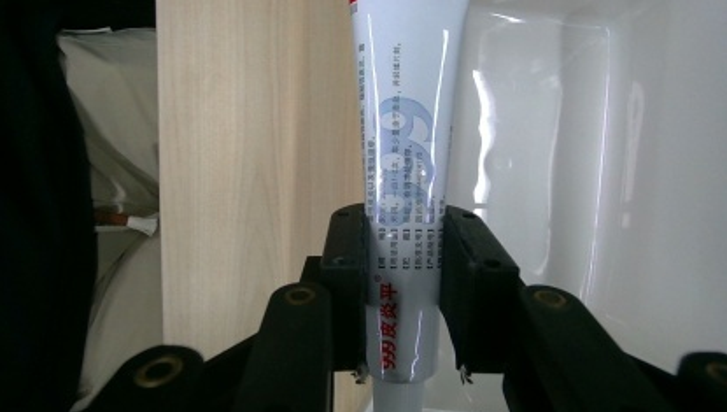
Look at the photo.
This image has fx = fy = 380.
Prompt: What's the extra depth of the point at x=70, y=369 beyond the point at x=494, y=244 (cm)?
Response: approx. 25.7 cm

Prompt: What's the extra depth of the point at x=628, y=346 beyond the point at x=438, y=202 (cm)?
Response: approx. 19.5 cm

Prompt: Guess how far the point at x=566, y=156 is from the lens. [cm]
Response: approx. 27.7 cm

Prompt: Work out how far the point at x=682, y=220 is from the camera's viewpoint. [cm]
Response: approx. 28.3 cm

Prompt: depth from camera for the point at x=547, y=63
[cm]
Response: approx. 27.3 cm

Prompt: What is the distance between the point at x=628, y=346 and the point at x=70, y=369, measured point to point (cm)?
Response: approx. 47.0 cm

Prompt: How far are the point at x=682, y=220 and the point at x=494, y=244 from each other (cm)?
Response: approx. 29.0 cm

